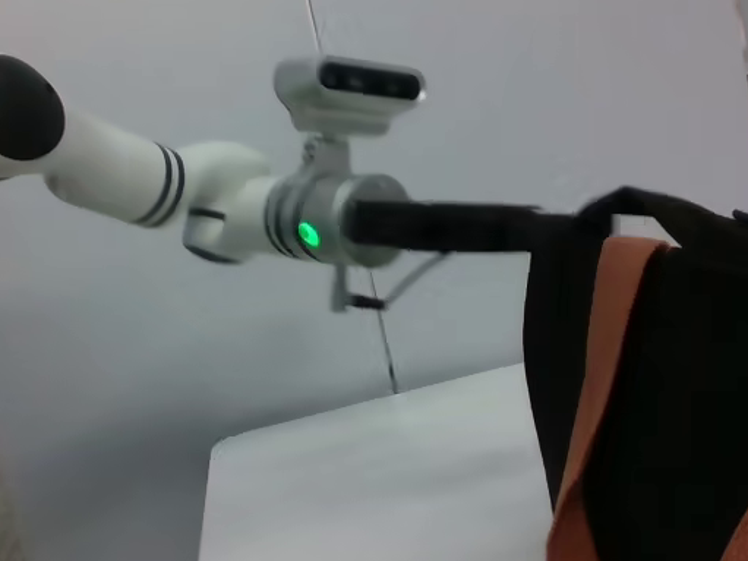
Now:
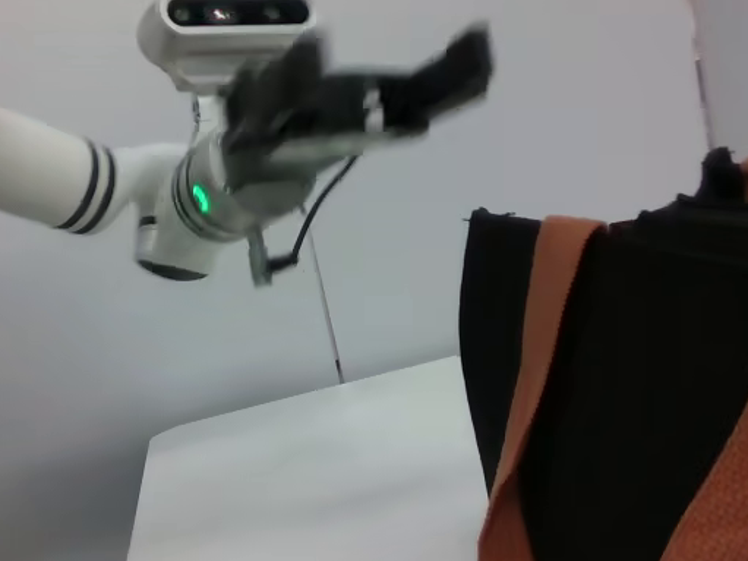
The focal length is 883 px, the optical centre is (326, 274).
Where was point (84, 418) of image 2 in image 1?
[149, 426]
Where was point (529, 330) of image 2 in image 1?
[592, 343]
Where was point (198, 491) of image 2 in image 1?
[263, 496]
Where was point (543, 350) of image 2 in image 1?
[607, 363]
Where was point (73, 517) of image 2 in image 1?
[139, 522]
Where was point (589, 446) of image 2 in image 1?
[652, 452]
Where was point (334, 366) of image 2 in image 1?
[388, 376]
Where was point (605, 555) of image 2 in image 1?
[668, 555]
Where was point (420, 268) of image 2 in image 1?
[472, 280]
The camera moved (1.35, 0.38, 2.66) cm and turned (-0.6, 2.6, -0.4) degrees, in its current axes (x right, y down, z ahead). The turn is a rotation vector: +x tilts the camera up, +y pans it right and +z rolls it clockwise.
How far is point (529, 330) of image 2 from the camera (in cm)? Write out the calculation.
Same point in image 1: (592, 343)
Lens distortion: small
Corrected for the turn = (592, 343) rotated by (0.6, -2.6, 0.4) degrees = (548, 335)
Parallax in x = 548 - 529 = 19 px
Pixels from centre = 548 - 326 = 222 px
Depth = (focal length * move right - pixels from centre * move ahead) / parallax = (883 * 1.35 - 222 * 2.66) / 19 = (1192.05 - 590.52) / 19 = 601.53 / 19 = 31.7 cm
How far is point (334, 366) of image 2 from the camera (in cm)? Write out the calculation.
Same point in image 1: (388, 376)
Lens distortion: small
Corrected for the turn = (388, 376) rotated by (0.6, -2.6, 0.4) degrees = (347, 367)
Parallax in x = 347 - 334 = 13 px
Pixels from centre = 347 - 326 = 21 px
Depth = (focal length * move right - pixels from centre * move ahead) / parallax = (883 * 1.35 - 21 * 2.66) / 13 = (1192.05 - 55.86) / 13 = 1136.19 / 13 = 87.4 cm
